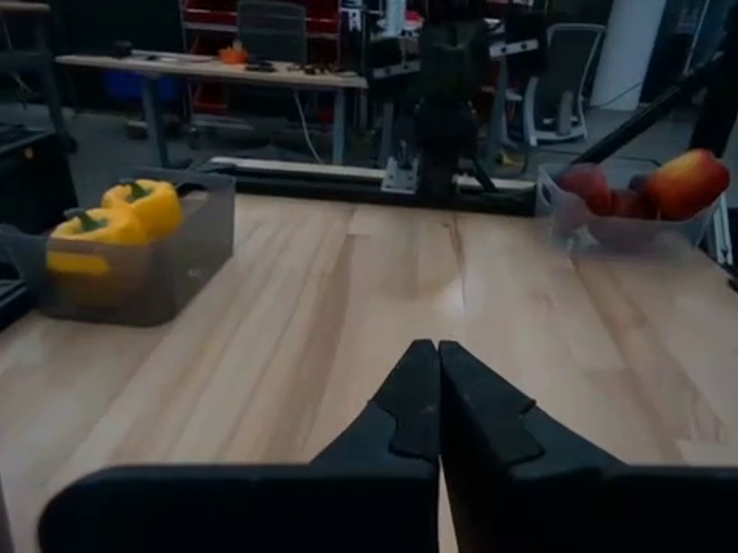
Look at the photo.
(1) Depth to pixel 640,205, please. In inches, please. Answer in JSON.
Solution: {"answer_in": 23.1}
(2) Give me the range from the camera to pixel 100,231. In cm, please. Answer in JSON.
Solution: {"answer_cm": 41.9}
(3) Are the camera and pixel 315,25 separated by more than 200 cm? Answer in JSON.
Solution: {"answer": true}
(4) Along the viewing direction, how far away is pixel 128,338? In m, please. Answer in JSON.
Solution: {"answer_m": 0.420}
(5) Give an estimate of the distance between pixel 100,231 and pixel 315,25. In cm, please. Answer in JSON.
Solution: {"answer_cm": 340.9}
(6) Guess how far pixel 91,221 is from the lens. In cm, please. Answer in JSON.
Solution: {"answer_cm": 42.6}
